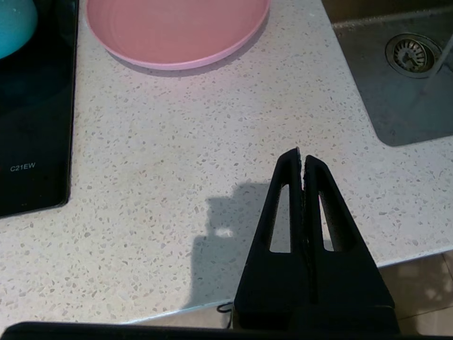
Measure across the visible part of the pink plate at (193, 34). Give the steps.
True span ≈ 15.9 cm
Edges: (95, 34), (252, 34)
Apparent span = 252 − 95 = 157 px
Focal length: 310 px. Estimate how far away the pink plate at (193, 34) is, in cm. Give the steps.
Distance from the camera = focal length × true span / apparent span = 310 × 15.9 / 157 = 31.4 cm
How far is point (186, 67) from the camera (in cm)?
30.5
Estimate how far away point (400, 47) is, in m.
0.654
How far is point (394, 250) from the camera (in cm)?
25.5
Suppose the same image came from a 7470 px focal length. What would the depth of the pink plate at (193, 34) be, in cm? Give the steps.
Distance from the camera = focal length × true span / apparent span = 7470 × 15.9 / 157 = 756.5 cm
